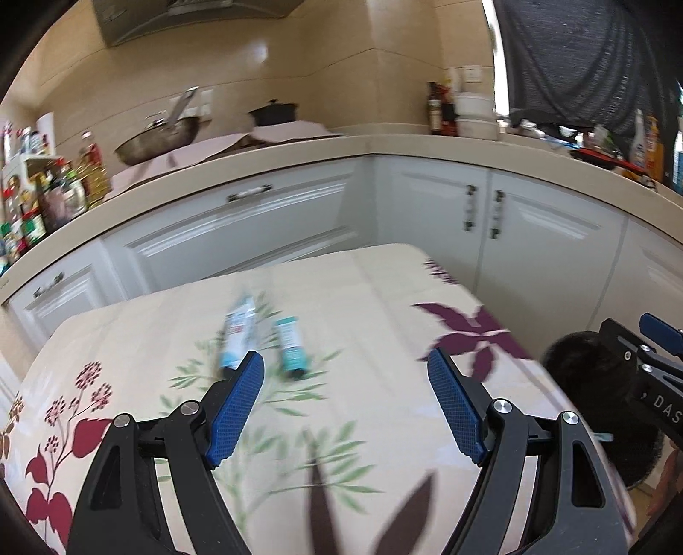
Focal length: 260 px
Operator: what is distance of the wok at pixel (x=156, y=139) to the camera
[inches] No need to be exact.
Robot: about 20 inches
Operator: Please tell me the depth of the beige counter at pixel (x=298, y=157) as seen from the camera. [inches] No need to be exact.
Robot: about 24 inches
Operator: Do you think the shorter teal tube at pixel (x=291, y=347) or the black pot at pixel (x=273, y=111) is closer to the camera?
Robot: the shorter teal tube
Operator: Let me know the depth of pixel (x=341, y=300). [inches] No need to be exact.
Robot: about 12 inches
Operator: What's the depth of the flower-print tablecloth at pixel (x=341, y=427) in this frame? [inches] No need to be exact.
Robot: about 7 inches
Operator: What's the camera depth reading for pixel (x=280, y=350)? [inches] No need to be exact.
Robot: about 10 inches
